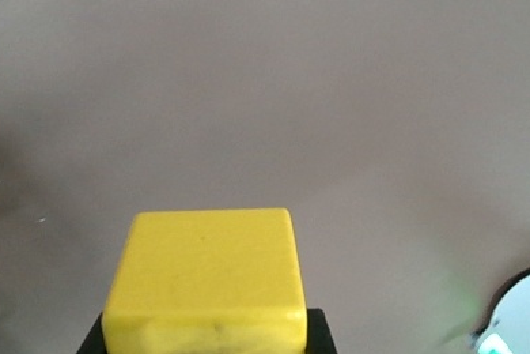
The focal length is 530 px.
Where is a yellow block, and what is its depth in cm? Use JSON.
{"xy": [205, 311], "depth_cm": 12.5}
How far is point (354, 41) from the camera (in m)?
0.480
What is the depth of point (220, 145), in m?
0.506
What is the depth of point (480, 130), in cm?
53.5
